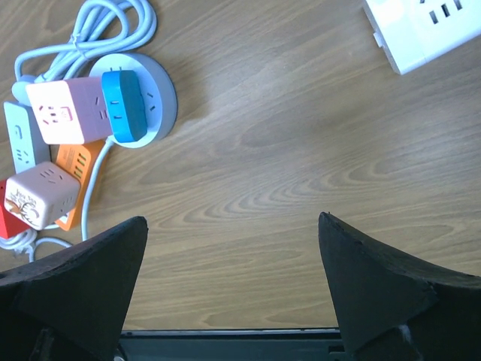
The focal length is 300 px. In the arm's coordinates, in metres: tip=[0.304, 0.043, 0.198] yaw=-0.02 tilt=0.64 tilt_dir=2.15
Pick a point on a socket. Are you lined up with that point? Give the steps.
Socket: pixel (415, 30)
Spot straight below the gripper: (303, 145)
Gap right in the picture ≈ 0.077 m
Gap up in the picture ≈ 0.094 m
Picture right, in the arm's axes = (cos(yaw), sin(yaw)) = (cos(-0.02), sin(-0.02)) = (1.000, -0.020)
Picture up, in the arm's axes = (-sin(yaw), cos(yaw)) = (0.020, 1.000)
Move = gap right × picture right + gap up × picture up = 0.077 × (1.000, -0.020) + 0.094 × (0.020, 1.000) = (0.079, 0.092) m
Goal = tip + move = (0.304, 0.043) + (0.079, 0.092) = (0.383, 0.135) m
Length of the move = √(0.079² + 0.092²) = 0.121 m
Lined up (within 0.02 m)? 0.121 ≥ 0.02, so no
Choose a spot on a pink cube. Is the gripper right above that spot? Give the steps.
Pink cube: pixel (69, 108)
Spot straight below the gripper: (303, 145)
Gap right in the picture ≈ -0.197 m
Gap up in the picture ≈ 0.041 m
Picture right, in the arm's axes = (cos(yaw), sin(yaw)) = (cos(-0.02), sin(-0.02)) = (1.000, -0.020)
Picture up, in the arm's axes = (-sin(yaw), cos(yaw)) = (0.020, 1.000)
Move = gap right × picture right + gap up × picture up = -0.197 × (1.000, -0.020) + 0.041 × (0.020, 1.000) = (-0.196, 0.045) m
Goal = tip + move = (0.304, 0.043) + (-0.196, 0.045) = (0.108, 0.088) m
Length of the move = √((-0.196)² + 0.045²) = 0.201 m
Lined up (within 0.02 m)? 0.201 ≥ 0.02, so no
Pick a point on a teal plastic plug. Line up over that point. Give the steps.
Teal plastic plug: pixel (121, 86)
Spot straight below the gripper: (303, 145)
Gap right in the picture ≈ -0.141 m
Gap up in the picture ≈ 0.059 m
Picture right, in the arm's axes = (cos(yaw), sin(yaw)) = (cos(-0.02), sin(-0.02)) = (1.000, -0.020)
Picture up, in the arm's axes = (-sin(yaw), cos(yaw)) = (0.020, 1.000)
Move = gap right × picture right + gap up × picture up = -0.141 × (1.000, -0.020) + 0.059 × (0.020, 1.000) = (-0.140, 0.062) m
Goal = tip + move = (0.304, 0.043) + (-0.140, 0.062) = (0.164, 0.105) m
Length of the move = √((-0.140)² + 0.062²) = 0.153 m
Lined up already (within 0.02 m)? 0.153 ≥ 0.02, so no
